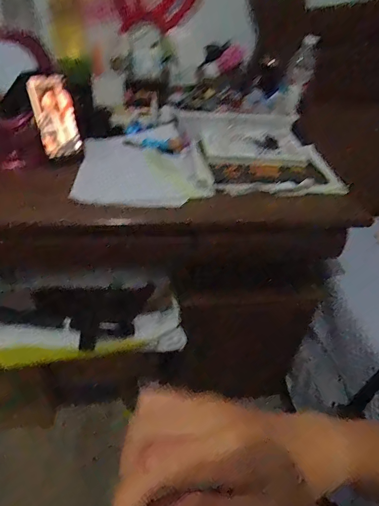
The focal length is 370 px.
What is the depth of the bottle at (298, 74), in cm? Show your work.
Edge pixels: (314, 35), (282, 114)
Real span across the line of sight ≈ 21.5 cm
Span in the image = √((314 − 282)² + (114 − 35)²) = 85 px
Distance = focal length × real span ÷ span in the image = 370 × 21.5 ÷ 85 = 93.6 cm
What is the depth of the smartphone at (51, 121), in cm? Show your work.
Edge pixels: (43, 74), (66, 157)
Real span across the line of sight ≈ 16.7 cm
Span in the image = √((66 − 43)² + (157 − 74)²) = 86 px
Distance = focal length × real span ÷ span in the image = 370 × 16.7 ÷ 86 = 71.8 cm
